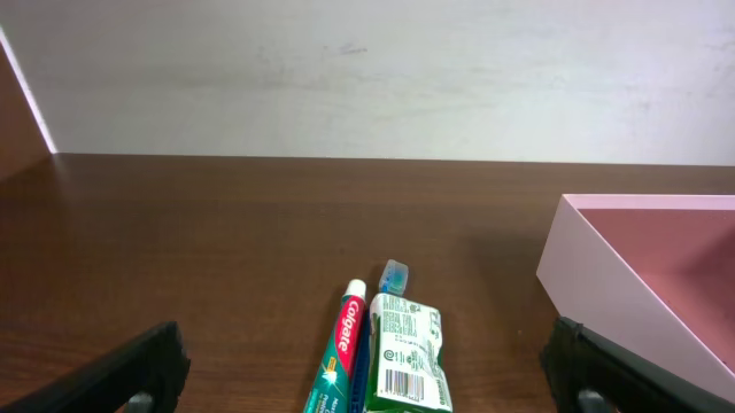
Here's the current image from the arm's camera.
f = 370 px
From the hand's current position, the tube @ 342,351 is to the left.
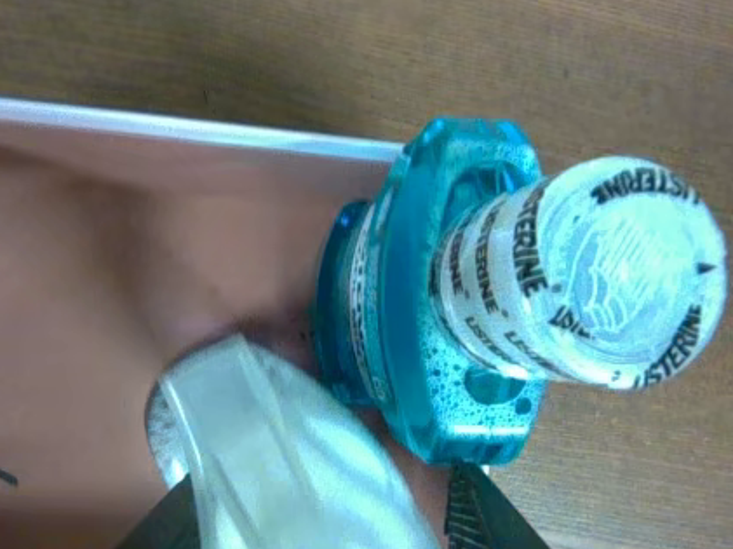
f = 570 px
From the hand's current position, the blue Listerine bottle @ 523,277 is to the right.
